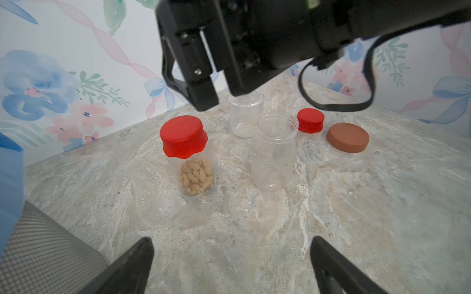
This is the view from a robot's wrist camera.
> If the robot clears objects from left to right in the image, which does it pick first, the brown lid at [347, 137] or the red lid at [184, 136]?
The red lid.
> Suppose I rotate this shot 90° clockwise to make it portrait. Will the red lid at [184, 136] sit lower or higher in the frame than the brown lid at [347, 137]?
Higher.
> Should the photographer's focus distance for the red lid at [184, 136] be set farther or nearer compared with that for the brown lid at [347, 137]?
Nearer.
